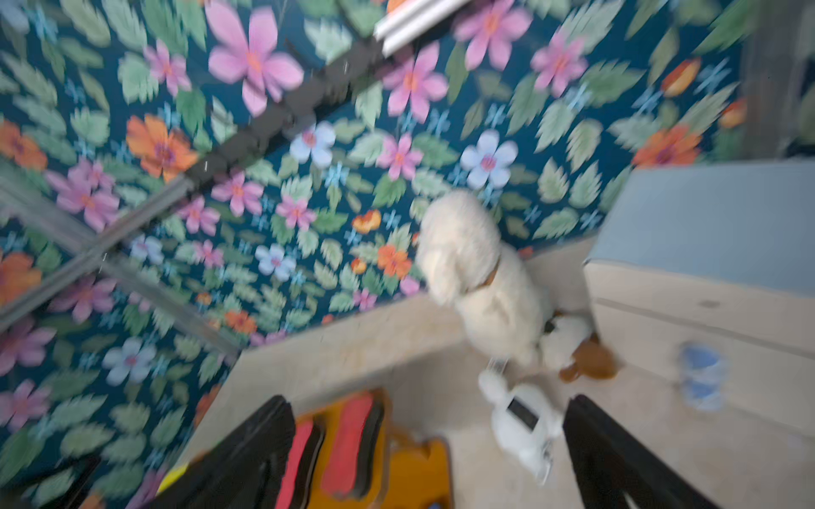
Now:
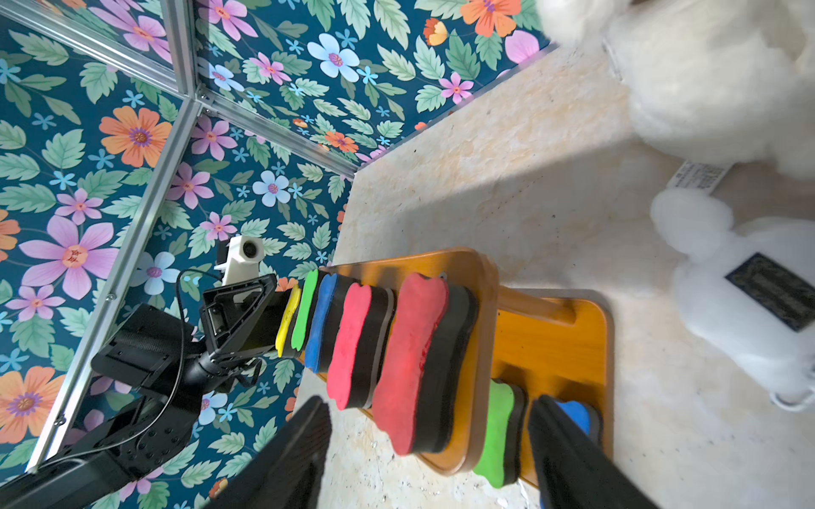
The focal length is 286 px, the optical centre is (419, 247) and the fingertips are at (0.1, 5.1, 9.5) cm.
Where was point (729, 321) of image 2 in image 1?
[511, 432]
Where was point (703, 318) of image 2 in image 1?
[502, 433]
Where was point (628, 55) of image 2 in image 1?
[461, 309]
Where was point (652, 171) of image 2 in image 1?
[477, 363]
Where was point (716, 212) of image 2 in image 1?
[501, 380]
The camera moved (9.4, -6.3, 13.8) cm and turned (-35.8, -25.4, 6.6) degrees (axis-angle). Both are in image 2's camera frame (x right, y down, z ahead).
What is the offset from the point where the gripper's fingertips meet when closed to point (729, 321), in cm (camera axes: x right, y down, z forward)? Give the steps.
Match in image 1: (511, 432)
Lens distortion: small, but non-square pixels can throw off triangulation
Depth ≈ 14.2 cm
Right of the camera ≈ 15.4 cm
Down from the camera ≈ 3.5 cm
From the fingertips = (right, down, depth) − fingertips = (15.4, 3.5, 14.2) − (0.1, 5.1, 9.5) = (15.3, -1.6, 4.7) cm
Between the fingers? no
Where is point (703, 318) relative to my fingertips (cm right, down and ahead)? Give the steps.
Match in image 1: (502, 433)
Lens distortion: small, but non-square pixels can throw off triangulation
Depth ≈ 15.2 cm
Right of the camera ≈ 15.1 cm
Down from the camera ≈ 3.6 cm
From the fingertips = (right, down, depth) − fingertips = (15.1, 3.6, 15.2) − (0.1, 5.1, 9.5) = (15.0, -1.5, 5.7) cm
Between the fingers? no
